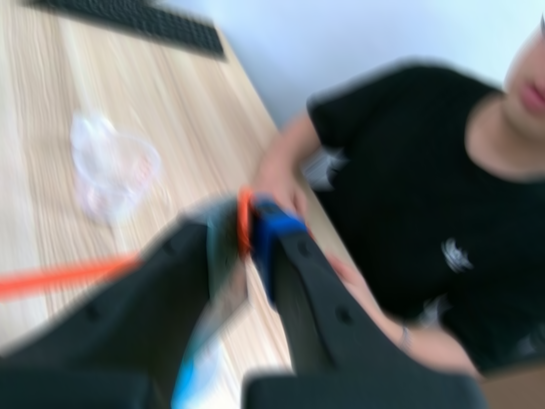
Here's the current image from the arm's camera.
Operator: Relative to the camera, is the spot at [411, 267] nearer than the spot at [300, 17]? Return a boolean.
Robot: true
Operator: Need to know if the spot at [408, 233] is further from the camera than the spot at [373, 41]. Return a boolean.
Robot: false
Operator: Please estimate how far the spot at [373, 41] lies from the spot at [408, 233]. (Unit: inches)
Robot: 20.4 inches
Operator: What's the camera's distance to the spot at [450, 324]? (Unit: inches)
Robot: 22.5 inches
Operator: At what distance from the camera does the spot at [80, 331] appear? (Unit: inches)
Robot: 2.3 inches
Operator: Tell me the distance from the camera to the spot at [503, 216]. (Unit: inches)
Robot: 19.3 inches
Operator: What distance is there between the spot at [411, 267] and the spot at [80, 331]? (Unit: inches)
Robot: 23.6 inches
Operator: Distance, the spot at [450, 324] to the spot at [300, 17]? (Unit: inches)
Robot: 30.0 inches
